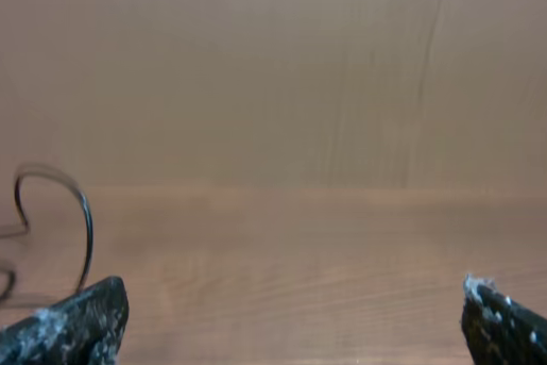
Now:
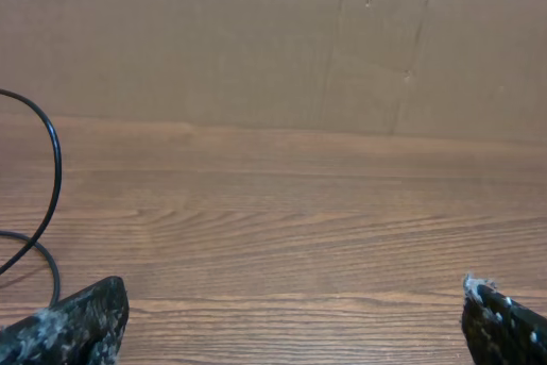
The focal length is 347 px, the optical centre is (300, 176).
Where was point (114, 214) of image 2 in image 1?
[138, 281]
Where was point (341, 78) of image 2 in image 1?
[350, 135]
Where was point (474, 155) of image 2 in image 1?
[487, 203]
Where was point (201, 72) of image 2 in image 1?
[218, 137]
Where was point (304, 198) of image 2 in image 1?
[320, 256]
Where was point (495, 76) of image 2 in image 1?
[501, 124]
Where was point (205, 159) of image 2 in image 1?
[223, 220]
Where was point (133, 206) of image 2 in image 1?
[155, 272]
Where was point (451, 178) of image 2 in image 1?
[466, 228]
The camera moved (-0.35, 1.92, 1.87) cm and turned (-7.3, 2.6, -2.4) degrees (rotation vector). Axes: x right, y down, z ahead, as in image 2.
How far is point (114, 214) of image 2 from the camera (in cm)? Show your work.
Same point in image 1: (138, 281)
Lens distortion: small
Corrected for the turn = (138, 281) rotated by (7.3, -2.6, 2.4) degrees = (120, 229)
Disparity in y = 229 - 214 = 15 px
Pixels from centre = 229 - 176 = 53 px
Depth = (focal length * move down - pixels from centre * move ahead) / disparity = (347 * 1.92 - 53 * 1.87) / 15 = (666.24 - 99.11) / 15 = 567.13 / 15 = 37.8 cm
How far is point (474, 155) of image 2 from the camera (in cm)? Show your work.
Same point in image 1: (487, 203)
Lens distortion: small
Corrected for the turn = (487, 203) rotated by (7.3, -2.6, 2.4) degrees = (466, 166)
Disparity in y = 166 - 155 = 11 px
Pixels from centre = 166 - 176 = -10 px
Depth = (focal length * move down - pixels from centre * move ahead) / disparity = (347 * 1.92 - (-10) * 1.87) / 11 = (666.24 - (-18.7)) / 11 = 684.94 / 11 = 62.3 cm
